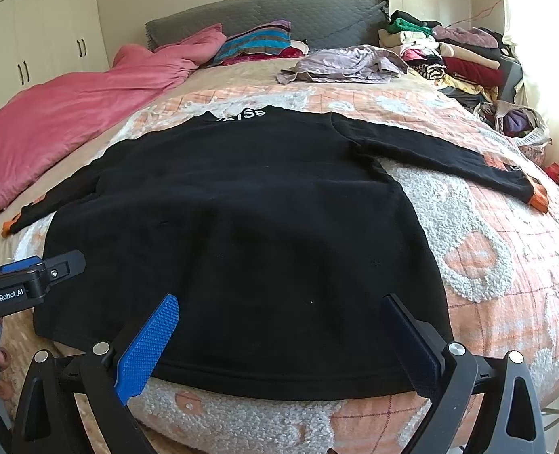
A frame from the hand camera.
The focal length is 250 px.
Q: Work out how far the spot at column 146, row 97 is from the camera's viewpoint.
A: 0.834 m
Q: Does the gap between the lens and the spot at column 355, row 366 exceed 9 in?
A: no
